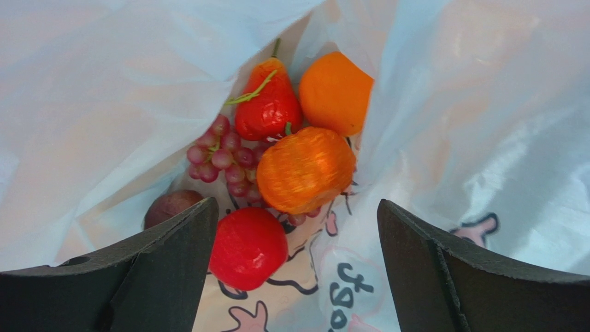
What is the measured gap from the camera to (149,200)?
1.031 feet

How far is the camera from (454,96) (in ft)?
0.441

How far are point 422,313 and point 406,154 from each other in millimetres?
83

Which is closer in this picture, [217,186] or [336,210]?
[336,210]

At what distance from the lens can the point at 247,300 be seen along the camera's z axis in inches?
12.23

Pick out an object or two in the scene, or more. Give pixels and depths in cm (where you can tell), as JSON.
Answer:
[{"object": "plum", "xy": [171, 206], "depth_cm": 26.7}, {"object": "plastic bag", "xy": [484, 125]}, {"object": "red apple", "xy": [248, 247], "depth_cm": 25.8}]

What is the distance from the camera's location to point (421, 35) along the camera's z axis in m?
0.142

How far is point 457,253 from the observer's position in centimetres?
8.1

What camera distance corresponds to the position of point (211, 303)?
31.9 centimetres

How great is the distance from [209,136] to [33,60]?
184mm

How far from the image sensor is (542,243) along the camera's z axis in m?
0.108

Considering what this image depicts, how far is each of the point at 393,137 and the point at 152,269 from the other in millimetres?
129

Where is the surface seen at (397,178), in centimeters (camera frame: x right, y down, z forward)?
(5.3, 0.5, 16.1)

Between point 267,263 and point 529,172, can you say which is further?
point 267,263

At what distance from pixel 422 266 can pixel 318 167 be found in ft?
0.455

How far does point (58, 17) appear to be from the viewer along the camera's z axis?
27.5cm

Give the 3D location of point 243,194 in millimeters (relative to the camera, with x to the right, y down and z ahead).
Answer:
(-54, 25, 287)

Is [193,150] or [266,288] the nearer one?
[193,150]
